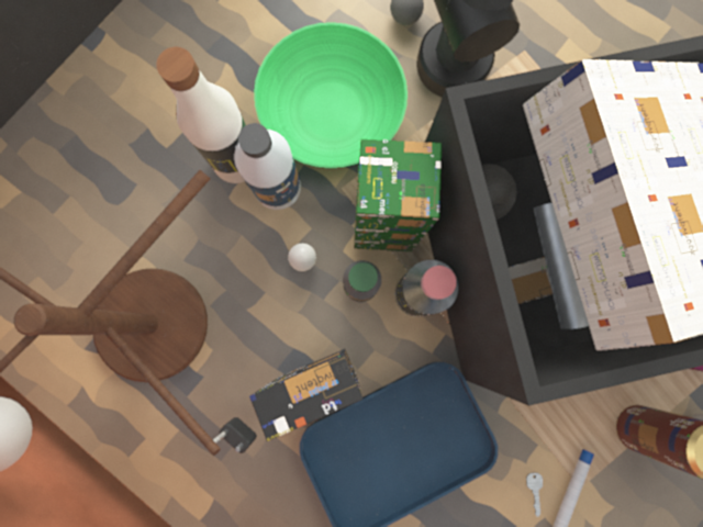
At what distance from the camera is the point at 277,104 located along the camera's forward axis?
0.633m

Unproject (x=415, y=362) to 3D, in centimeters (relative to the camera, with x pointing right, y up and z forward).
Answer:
(7.6, -11.8, 61.0)

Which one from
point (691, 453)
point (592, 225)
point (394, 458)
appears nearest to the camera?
point (592, 225)

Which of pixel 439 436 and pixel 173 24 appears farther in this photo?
pixel 173 24

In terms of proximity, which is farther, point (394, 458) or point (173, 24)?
point (173, 24)

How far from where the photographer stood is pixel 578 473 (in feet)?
1.906

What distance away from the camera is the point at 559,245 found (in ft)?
1.455

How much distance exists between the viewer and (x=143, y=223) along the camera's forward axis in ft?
2.066

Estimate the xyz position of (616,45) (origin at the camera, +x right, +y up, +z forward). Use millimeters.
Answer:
(345, 283, 666)

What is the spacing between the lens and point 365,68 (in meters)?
0.643

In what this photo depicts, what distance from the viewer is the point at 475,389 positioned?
606mm

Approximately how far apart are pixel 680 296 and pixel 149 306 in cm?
52.6

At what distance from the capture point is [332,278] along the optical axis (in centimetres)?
62.3

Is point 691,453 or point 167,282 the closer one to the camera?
point 691,453

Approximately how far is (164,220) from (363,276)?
0.669ft

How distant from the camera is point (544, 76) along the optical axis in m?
0.423

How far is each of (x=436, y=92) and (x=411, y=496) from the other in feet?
1.594

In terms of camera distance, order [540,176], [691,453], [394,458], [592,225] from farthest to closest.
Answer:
[540,176]
[394,458]
[691,453]
[592,225]

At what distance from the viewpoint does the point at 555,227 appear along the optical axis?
44.4 centimetres

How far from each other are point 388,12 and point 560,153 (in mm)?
382

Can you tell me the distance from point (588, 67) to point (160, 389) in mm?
426

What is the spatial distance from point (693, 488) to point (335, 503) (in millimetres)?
414

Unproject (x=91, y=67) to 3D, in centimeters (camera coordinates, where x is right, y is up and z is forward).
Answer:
(-33.2, 25.1, 65.6)
